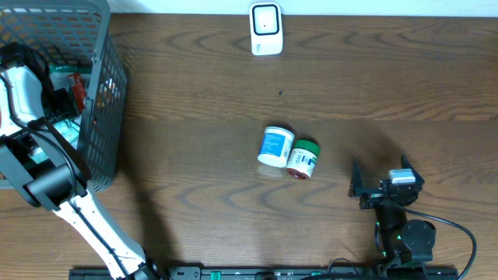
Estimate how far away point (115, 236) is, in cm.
63.6
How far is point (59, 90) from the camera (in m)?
0.846
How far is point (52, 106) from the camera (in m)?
0.792
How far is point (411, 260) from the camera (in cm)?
58.7
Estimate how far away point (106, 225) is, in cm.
62.3
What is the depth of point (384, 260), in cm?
71.3
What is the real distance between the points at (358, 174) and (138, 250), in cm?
46.4
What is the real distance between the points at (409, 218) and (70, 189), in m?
0.566
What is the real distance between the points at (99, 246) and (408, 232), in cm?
53.2
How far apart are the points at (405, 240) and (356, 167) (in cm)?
19.0
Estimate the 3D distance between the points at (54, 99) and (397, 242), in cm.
75.8
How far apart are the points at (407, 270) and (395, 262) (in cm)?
3.8
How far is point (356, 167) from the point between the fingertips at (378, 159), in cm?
5.9
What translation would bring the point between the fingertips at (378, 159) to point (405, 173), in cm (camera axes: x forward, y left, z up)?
-0.9, -5.3, -2.9
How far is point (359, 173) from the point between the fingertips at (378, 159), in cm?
6.8
